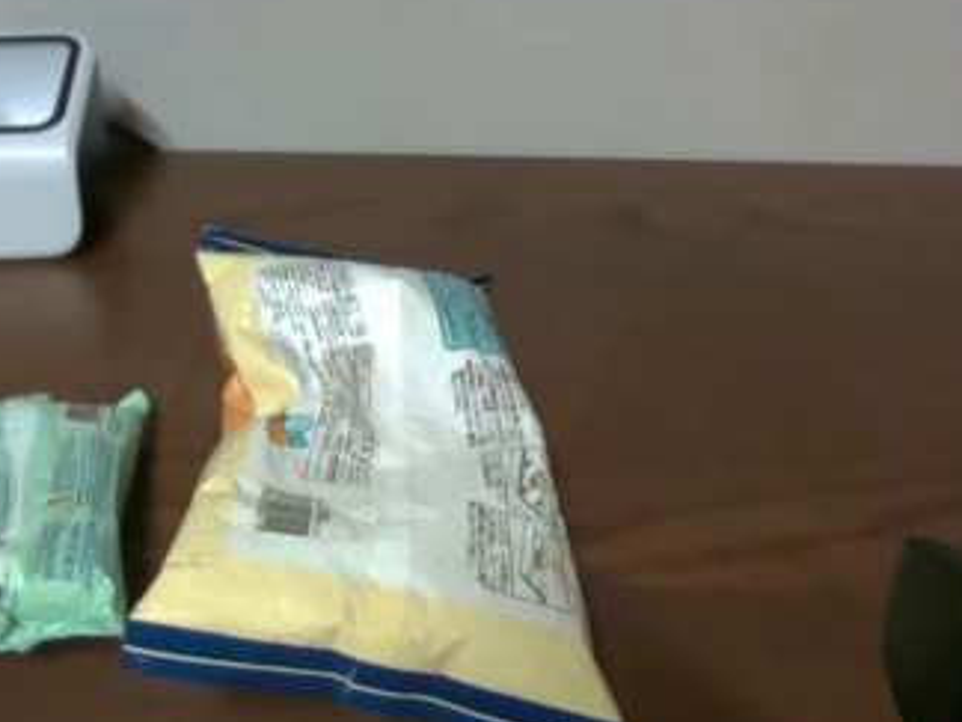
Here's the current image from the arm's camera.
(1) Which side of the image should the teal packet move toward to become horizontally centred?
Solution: right
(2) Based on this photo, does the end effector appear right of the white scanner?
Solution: yes
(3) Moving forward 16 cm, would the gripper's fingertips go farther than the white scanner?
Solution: no
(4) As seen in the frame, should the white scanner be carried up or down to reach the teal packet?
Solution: down
